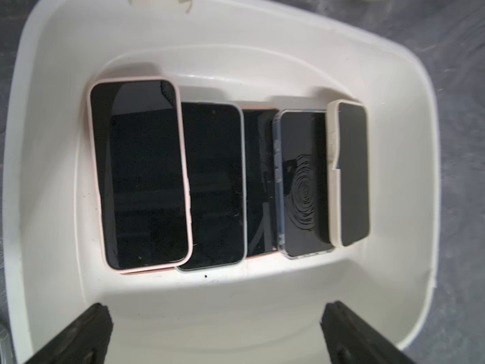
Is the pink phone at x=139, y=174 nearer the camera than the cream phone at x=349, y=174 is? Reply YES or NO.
YES
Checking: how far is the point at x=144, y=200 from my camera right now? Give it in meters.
0.183 meters
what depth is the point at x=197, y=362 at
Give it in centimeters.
18.9 centimeters
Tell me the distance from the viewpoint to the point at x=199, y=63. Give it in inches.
8.5 inches
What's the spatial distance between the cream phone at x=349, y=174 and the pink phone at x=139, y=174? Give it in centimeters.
22.2 centimeters
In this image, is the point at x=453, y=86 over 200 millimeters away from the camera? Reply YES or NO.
YES
